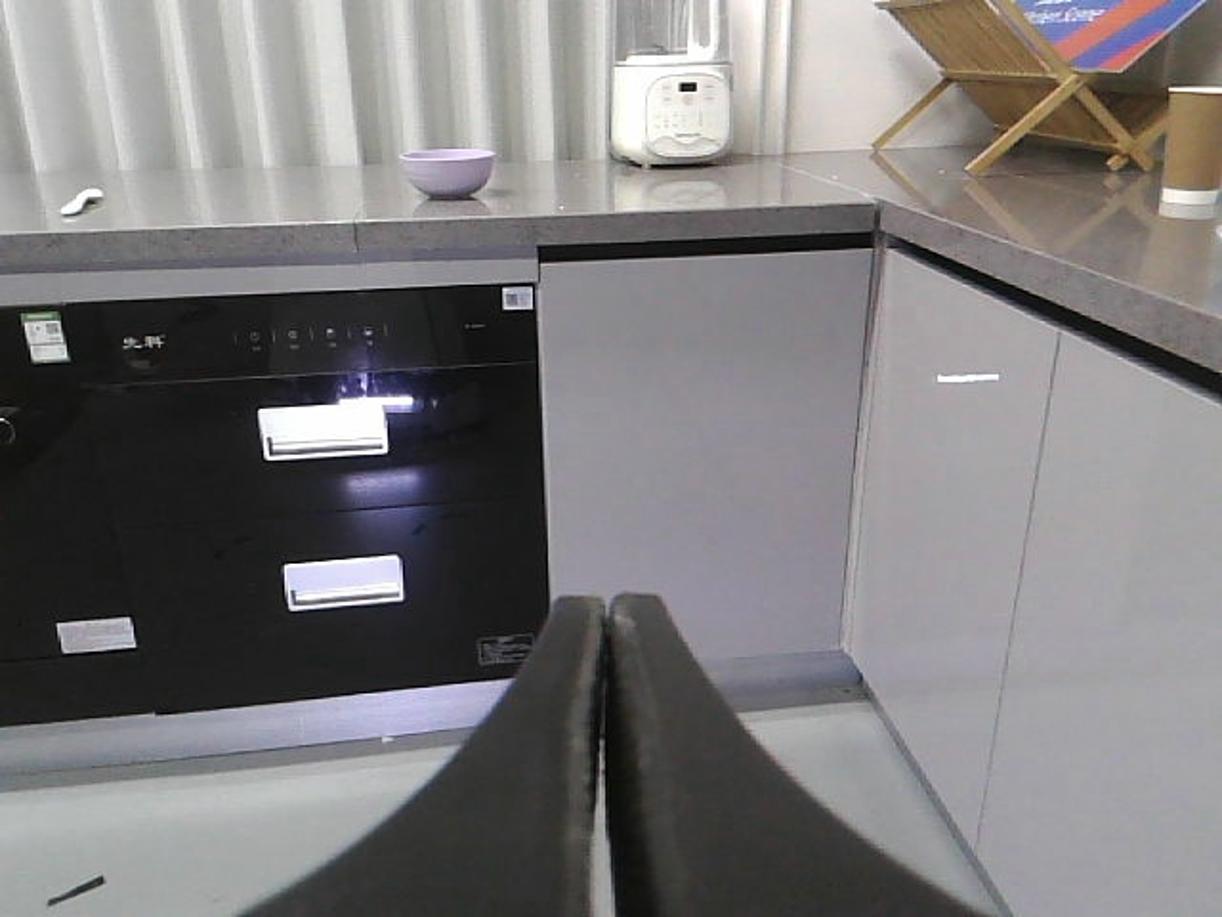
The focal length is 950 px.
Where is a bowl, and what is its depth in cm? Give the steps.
Pixel: (443, 172)
Edge pixels: (405, 172), (489, 172)
Size in the image = 489 - 405 = 84 px
True size ≈ 11.4 cm
Distance from the camera = focal length · true size / size in the image = 950 · 11.4 / 84 = 128.9 cm
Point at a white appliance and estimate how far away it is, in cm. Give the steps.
Pixel: (673, 106)
Edge pixels: (611, 83), (730, 83)
Size in the image = 730 - 611 = 119 px
True size ≈ 20.4 cm
Distance from the camera = focal length · true size / size in the image = 950 · 20.4 / 119 = 162.9 cm
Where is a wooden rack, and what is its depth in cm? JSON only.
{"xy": [982, 42], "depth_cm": 150.7}
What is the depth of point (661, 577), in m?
1.448
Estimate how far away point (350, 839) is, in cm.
132.8
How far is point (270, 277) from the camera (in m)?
1.204
